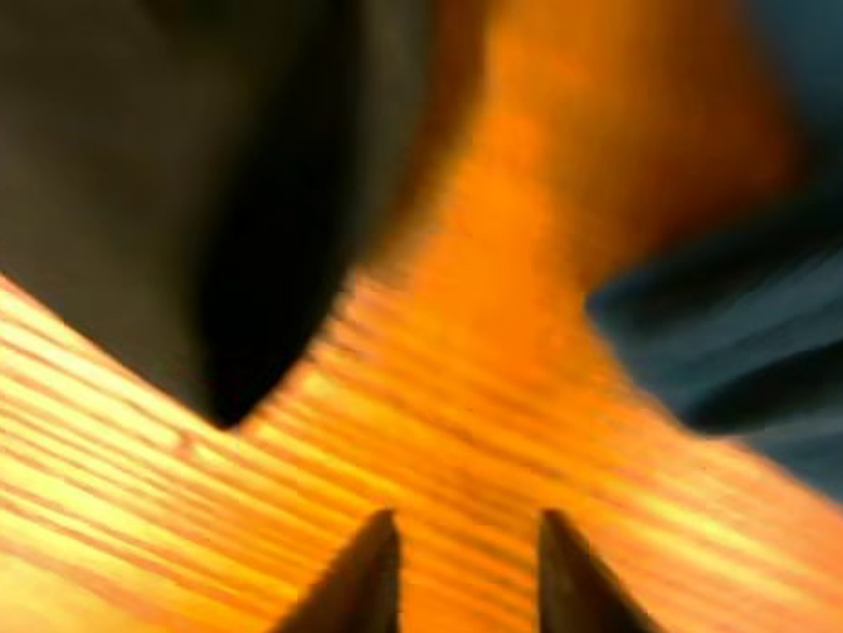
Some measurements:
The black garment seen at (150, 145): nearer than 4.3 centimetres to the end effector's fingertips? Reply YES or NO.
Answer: NO
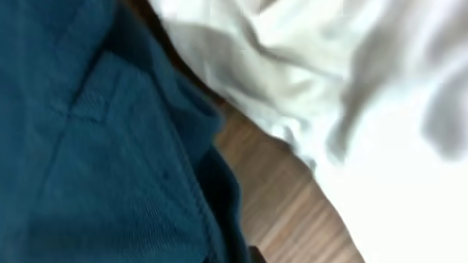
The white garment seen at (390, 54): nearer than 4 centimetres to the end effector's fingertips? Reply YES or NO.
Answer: NO
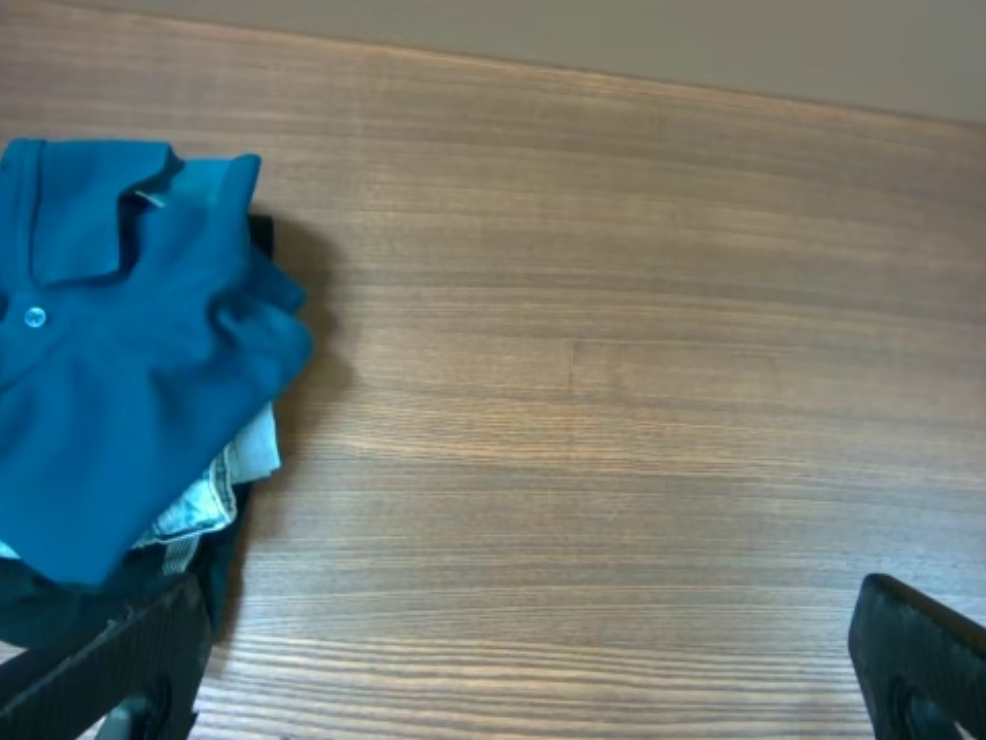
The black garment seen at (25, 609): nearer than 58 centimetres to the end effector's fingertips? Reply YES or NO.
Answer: YES
